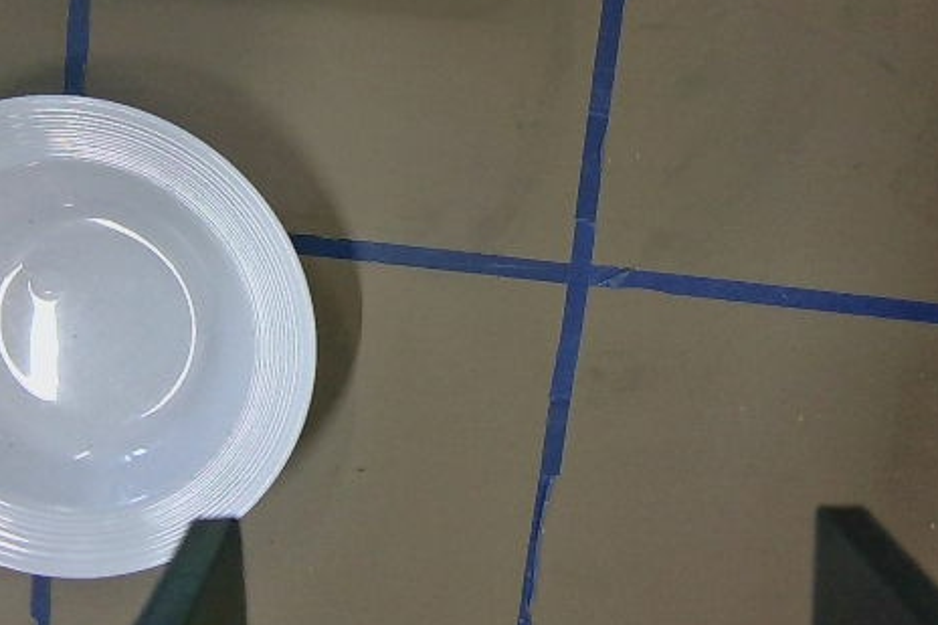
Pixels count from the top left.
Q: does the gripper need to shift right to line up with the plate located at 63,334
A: no
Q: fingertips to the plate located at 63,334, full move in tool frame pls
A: left by 19.8 centimeters, then down by 4.0 centimeters, then forward by 28.3 centimeters
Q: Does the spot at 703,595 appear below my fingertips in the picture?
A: yes
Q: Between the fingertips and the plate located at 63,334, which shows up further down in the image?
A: the fingertips
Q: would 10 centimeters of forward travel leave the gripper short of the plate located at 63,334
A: yes
